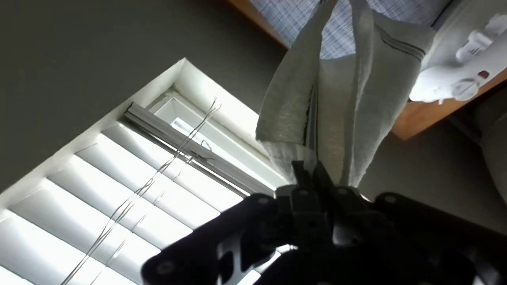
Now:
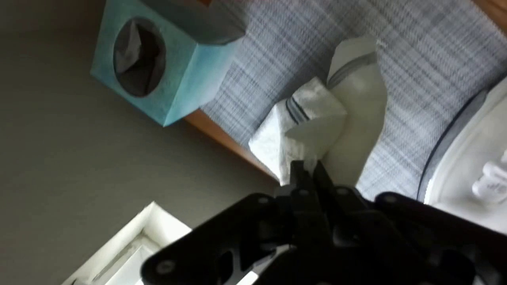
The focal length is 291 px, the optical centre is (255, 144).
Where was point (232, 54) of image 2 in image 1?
out of view
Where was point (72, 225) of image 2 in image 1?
[125, 62]
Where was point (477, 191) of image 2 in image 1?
[459, 56]
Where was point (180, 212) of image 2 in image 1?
[208, 70]
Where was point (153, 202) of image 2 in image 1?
[184, 58]
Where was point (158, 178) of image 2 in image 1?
[188, 39]
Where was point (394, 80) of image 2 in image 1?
out of view
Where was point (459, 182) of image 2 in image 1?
[446, 51]
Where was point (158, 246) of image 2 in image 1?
[189, 102]
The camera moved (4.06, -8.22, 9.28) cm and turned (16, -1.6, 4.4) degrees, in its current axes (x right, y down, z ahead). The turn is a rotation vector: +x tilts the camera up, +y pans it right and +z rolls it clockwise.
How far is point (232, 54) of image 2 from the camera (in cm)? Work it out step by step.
Same point in image 1: out of view, so can't triangulate
Estimated depth: about 40.3 cm
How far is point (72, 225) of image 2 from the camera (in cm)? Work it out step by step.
Same point in image 1: (125, 62)
Lens distortion: small
Corrected for the turn = (125, 62) rotated by (-16, 1.6, -4.4) degrees = (136, 155)
Shift in y = 155 - 225 = -70 px
Pixels from centre = 155 - 144 = 11 px
Depth = (focal length * move down - pixels from centre * move ahead) / shift = (291 * (-8.22) - 11 * 9.28) / (-70) = (-2392.02 - 102.08) / (-70) = -2494.1 / (-70) = 35.6 cm
